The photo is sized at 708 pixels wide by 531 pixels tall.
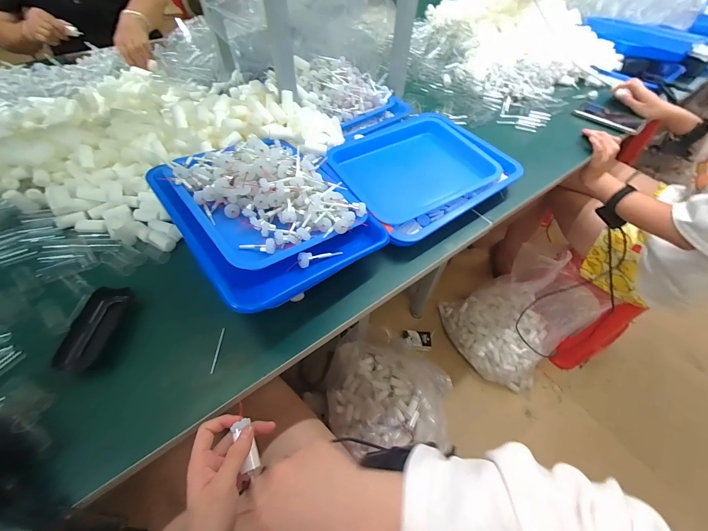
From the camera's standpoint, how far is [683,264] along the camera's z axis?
2.240 ft

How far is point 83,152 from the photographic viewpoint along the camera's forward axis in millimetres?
525

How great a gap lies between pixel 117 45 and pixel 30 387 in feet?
2.693

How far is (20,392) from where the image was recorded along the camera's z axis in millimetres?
342

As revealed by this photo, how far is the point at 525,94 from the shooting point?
2.622 ft

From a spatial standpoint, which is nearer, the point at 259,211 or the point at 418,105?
the point at 259,211

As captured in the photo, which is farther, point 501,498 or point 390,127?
point 390,127

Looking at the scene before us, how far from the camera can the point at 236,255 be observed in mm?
387

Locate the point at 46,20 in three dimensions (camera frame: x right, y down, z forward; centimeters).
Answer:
(-83.6, -66.5, 81.0)

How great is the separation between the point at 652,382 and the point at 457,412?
1176 mm

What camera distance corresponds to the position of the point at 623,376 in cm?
154.6

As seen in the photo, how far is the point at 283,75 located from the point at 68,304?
51.7 centimetres

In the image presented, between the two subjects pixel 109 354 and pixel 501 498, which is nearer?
pixel 501 498

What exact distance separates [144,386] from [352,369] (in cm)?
57.3

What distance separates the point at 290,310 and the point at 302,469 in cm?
25.4

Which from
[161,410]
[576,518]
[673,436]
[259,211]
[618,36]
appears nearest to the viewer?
[576,518]

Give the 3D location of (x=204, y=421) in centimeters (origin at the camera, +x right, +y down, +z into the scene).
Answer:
(-16.7, 17.4, 33.3)

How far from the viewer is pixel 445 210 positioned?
21.01 inches

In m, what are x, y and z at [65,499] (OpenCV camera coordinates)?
(-0.288, 0.234, 0.298)

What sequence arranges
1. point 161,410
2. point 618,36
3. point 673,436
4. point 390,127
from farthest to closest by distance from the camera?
point 673,436
point 618,36
point 390,127
point 161,410

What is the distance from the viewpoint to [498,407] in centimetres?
103.8

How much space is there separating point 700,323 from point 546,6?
5.015 feet

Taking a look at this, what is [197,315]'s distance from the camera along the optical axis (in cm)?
41.3
